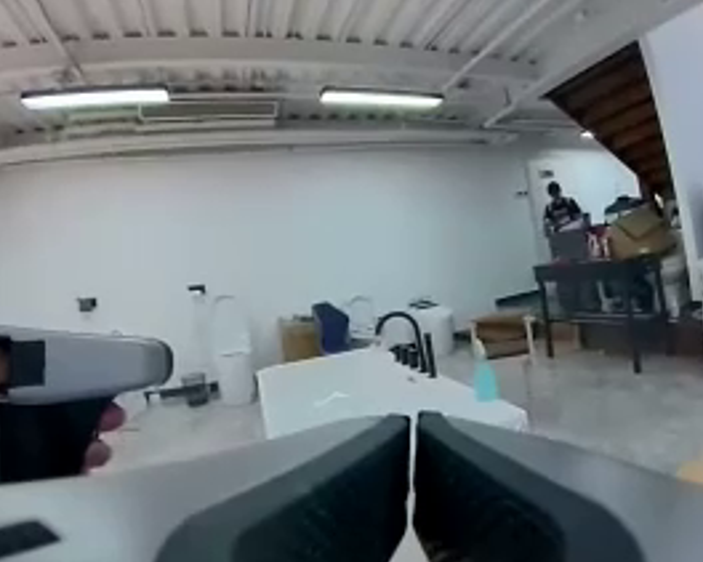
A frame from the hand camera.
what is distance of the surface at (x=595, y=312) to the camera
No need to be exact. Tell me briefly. Close to 10 ft.
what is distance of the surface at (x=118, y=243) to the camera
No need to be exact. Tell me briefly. Close to 13 ft.
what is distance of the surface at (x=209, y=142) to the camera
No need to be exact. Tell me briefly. Close to 13 ft.
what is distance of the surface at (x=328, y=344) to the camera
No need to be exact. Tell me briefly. Close to 11 ft.
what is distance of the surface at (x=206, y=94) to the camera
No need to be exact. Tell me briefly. Close to 11 ft.
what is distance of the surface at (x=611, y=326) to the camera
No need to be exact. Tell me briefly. Close to 10 ft.
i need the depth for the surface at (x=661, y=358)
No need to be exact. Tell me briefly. 9 ft, roughly.
